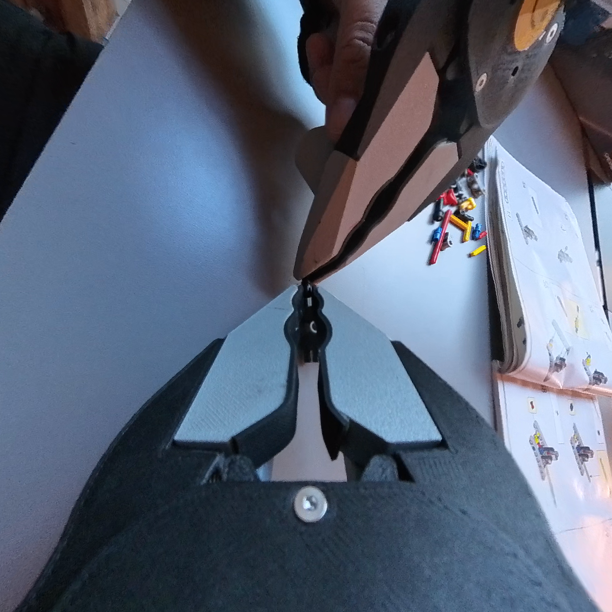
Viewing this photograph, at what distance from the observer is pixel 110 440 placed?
116mm

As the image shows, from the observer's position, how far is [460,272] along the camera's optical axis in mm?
250

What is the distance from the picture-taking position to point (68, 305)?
0.12m

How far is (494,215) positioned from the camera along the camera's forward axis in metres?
0.29

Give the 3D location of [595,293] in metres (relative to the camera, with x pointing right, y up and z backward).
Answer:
(0.356, 0.015, -0.337)

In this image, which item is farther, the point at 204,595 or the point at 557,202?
the point at 557,202

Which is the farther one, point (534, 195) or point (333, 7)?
point (534, 195)

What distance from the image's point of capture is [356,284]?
19.3 centimetres

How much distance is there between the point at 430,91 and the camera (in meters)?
0.11

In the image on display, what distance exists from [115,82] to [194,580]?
205mm

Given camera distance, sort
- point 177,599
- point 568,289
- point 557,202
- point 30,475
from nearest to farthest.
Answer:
point 177,599
point 30,475
point 568,289
point 557,202

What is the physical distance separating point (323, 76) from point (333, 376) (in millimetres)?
147

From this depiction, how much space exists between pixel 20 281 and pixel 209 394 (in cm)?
10.3

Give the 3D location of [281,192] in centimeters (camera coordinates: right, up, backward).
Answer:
(-1.6, 7.2, -18.0)

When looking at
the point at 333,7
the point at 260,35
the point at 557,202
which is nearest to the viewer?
the point at 333,7

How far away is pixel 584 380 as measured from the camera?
0.27 meters

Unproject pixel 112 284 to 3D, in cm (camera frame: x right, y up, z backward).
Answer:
(-8.8, 1.0, -12.8)

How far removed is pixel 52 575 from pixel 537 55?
226mm

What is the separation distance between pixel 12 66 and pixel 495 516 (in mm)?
384

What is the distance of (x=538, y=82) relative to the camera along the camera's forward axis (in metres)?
0.43

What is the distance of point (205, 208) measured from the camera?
0.15m

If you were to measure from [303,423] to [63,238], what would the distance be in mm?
146

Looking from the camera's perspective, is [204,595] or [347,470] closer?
[204,595]
